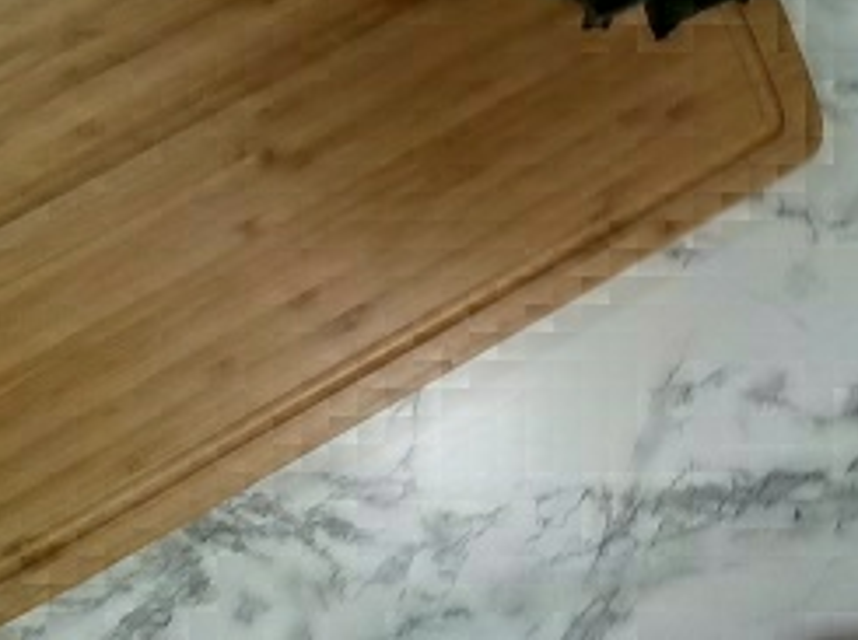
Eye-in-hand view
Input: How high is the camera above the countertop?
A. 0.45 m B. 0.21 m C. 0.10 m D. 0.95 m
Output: A. 0.45 m
